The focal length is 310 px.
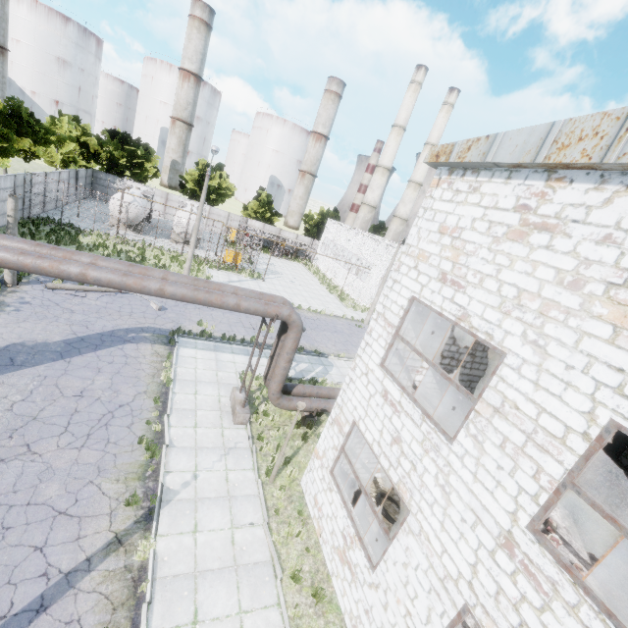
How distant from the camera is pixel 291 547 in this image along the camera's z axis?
916cm

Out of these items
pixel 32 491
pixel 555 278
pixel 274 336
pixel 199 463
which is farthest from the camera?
pixel 274 336

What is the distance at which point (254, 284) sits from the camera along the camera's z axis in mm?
31734

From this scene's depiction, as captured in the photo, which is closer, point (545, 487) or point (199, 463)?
point (545, 487)

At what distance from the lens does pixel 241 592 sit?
7.75m

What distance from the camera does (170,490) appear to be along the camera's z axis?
31.1 feet

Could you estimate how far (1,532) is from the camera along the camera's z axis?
724cm

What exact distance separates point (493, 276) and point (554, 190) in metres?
1.66

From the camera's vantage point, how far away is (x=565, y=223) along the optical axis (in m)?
5.05

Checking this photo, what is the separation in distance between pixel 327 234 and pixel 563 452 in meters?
48.0

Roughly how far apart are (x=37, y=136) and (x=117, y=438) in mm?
35484

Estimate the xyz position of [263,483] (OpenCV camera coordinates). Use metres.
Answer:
(-1.74, 5.82, 10.80)

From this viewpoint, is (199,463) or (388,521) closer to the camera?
(388,521)

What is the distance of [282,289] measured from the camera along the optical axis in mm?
33125

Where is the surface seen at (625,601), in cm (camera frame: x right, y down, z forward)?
(549, 506, 553)

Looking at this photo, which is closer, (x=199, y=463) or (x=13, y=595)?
(x=13, y=595)

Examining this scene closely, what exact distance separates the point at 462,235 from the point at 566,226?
6.63ft

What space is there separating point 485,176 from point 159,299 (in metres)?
20.2

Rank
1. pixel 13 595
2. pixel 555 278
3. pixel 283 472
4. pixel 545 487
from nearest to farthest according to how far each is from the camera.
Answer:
pixel 545 487 < pixel 555 278 < pixel 13 595 < pixel 283 472

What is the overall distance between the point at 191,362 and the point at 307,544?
9.82 metres

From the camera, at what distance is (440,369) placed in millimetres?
6809

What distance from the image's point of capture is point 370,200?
52719 millimetres

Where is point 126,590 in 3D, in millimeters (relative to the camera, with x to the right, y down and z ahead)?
(-4222, 6206, 7055)
